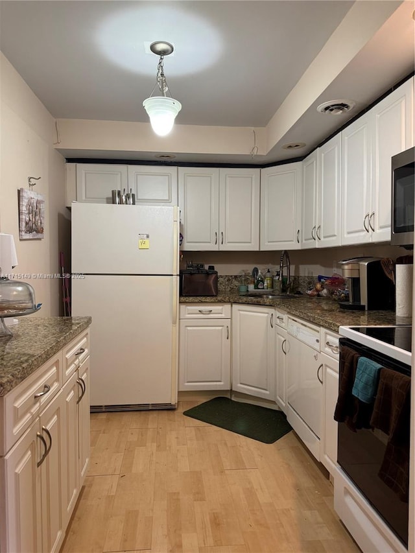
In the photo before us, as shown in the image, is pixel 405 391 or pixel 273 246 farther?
pixel 273 246

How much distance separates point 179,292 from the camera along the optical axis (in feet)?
11.2

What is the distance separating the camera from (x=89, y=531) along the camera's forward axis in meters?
1.71

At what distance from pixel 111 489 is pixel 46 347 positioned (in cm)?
114

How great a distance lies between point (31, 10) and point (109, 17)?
0.36 m

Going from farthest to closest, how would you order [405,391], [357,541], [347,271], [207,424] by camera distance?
[207,424] → [347,271] → [357,541] → [405,391]

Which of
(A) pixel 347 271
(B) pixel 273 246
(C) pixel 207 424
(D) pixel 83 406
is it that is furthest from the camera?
(B) pixel 273 246

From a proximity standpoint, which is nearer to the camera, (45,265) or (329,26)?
(329,26)

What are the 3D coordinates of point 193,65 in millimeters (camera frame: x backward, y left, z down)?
(-2281, 84, -1272)

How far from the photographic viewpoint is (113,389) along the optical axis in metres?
3.06

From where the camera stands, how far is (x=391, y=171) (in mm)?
1900

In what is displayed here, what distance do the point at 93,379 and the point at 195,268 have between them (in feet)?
4.25

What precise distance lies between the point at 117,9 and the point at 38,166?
1345mm

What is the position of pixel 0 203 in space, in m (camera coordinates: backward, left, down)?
(-2.12, 1.16, -0.41)

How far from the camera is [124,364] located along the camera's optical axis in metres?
3.07

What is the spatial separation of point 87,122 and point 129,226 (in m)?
0.98

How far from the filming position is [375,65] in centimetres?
180

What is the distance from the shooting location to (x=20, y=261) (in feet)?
7.92

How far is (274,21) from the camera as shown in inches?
73.2

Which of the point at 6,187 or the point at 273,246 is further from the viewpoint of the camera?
the point at 273,246

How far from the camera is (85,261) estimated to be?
3.01 metres

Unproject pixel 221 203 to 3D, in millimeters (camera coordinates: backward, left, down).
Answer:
(-3596, -133, -697)

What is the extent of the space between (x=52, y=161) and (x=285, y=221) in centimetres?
205
